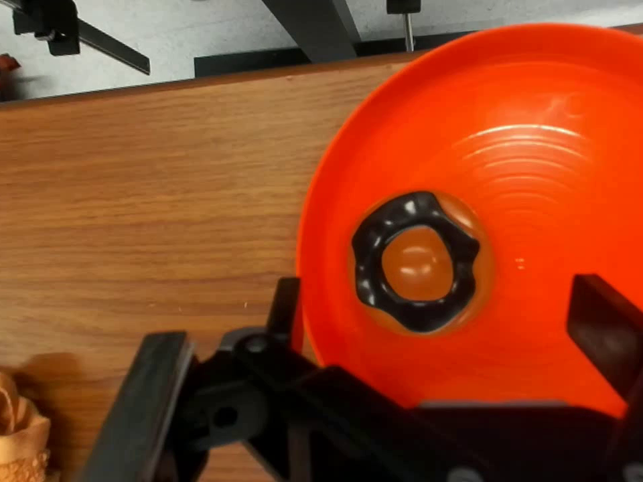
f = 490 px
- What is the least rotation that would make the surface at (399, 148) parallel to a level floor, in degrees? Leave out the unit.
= 5
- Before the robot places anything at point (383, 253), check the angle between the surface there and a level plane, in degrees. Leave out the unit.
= 5
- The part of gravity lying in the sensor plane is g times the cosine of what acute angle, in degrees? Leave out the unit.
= 77
